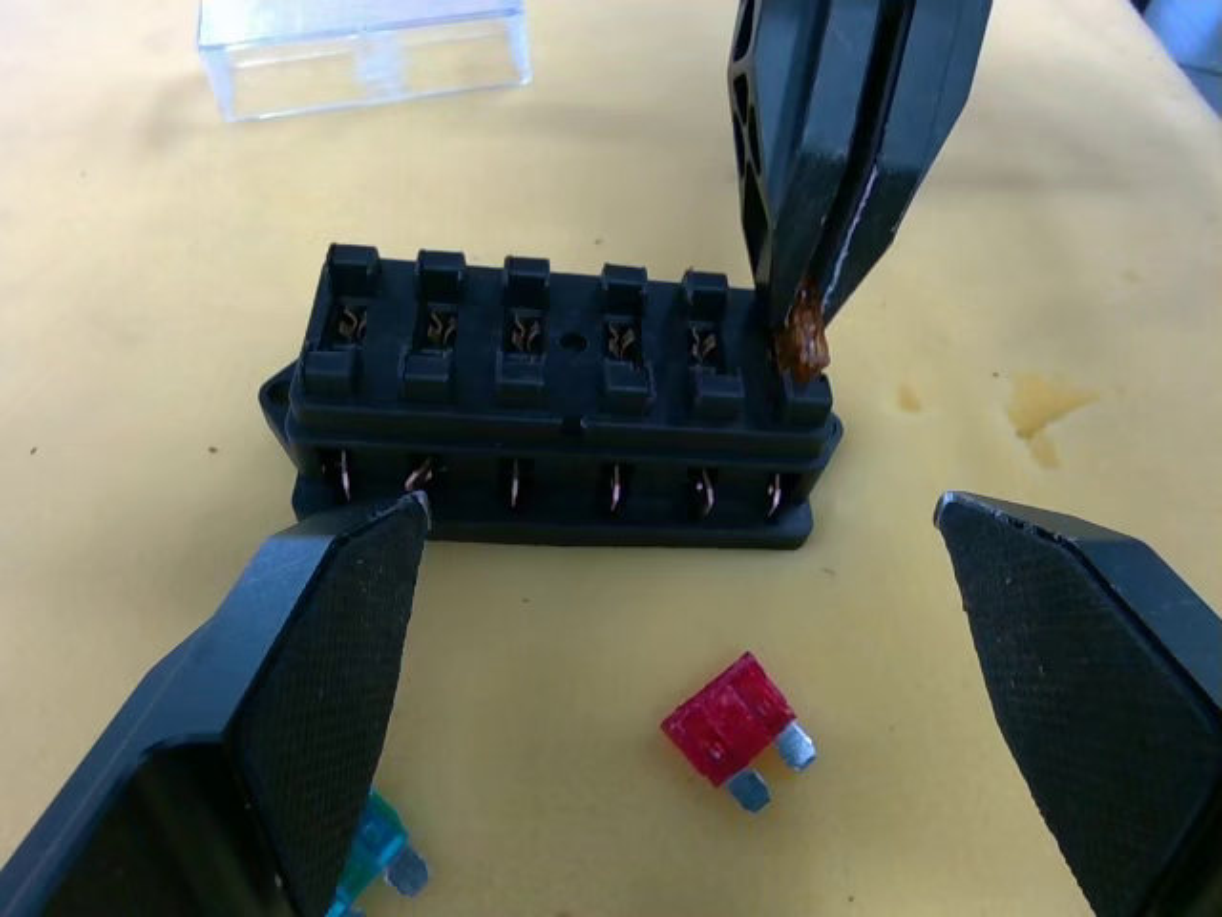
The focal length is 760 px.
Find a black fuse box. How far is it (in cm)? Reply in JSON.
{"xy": [562, 409], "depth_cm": 13.2}
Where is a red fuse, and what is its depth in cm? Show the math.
Location: (736, 715)
Opposite edges: (702, 773), (786, 701)
Span in pixels = sqrt((786 - 702)^2 + (773 - 701)^2) = 111 px
Actual span ≈ 1.8 cm
Distance from the camera = focal length * actual span / span in pixels = 760 * 1.8 / 111 = 12.3 cm
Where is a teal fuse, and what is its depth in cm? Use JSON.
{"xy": [379, 851], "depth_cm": 10.7}
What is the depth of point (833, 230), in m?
0.126
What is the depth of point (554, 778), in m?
0.120
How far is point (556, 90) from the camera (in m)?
0.239
